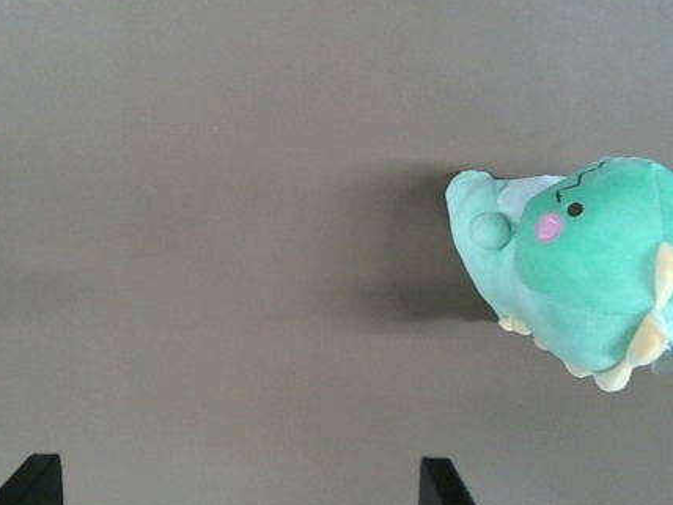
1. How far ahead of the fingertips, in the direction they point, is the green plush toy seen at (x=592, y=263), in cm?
16.3 cm
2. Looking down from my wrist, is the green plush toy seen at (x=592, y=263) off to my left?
No
